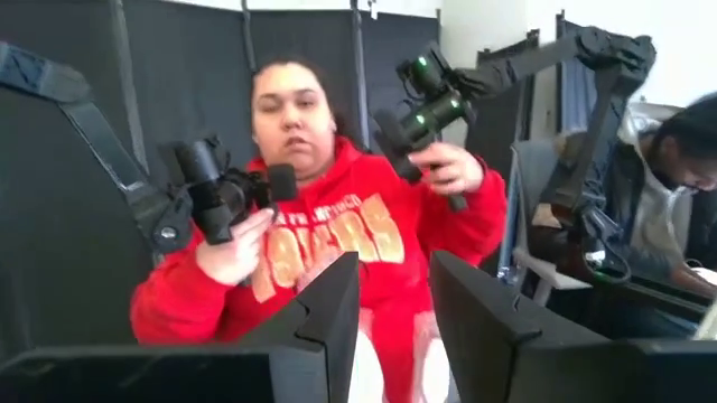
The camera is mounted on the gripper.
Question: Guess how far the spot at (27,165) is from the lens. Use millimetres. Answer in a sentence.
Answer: Seen from the camera, the spot at (27,165) lies at a depth of 1468mm.

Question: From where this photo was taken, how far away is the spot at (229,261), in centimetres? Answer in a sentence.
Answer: The z-distance from the camera to the spot at (229,261) is 44cm.

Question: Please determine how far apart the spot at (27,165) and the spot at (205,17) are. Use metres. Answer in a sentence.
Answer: Going straight from the spot at (27,165) to the spot at (205,17) covers 0.99m.

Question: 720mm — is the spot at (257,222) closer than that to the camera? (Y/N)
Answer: Y

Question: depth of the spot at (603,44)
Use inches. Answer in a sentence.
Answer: The spot at (603,44) sits 22in from the camera.

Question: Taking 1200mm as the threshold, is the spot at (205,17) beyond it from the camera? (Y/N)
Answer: Y

